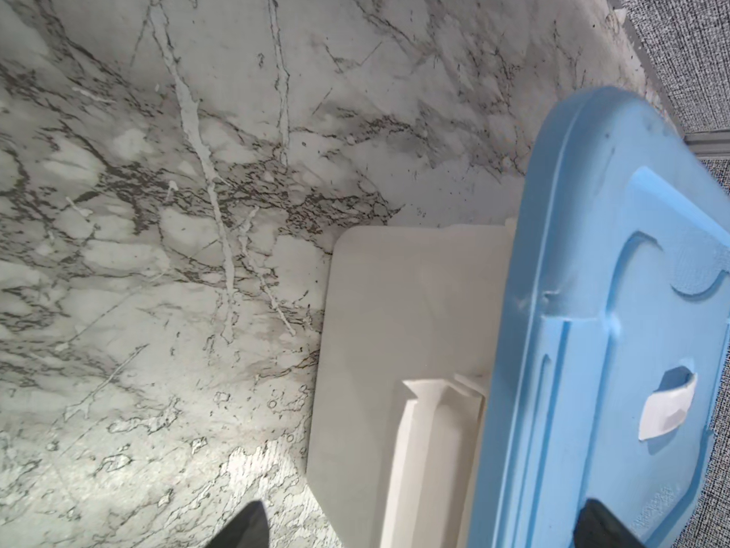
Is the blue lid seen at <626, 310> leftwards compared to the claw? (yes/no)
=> No.
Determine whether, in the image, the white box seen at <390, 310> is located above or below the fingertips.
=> Above.
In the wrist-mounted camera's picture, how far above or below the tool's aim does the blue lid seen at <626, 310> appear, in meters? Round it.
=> 0.02 up
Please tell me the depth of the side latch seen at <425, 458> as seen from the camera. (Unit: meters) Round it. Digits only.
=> 0.15
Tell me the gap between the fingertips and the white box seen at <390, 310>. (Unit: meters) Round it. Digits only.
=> 0.12
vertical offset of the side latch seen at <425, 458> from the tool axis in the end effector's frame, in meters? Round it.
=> 0.03 down
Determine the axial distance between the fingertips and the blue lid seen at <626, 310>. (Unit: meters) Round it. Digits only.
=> 0.07
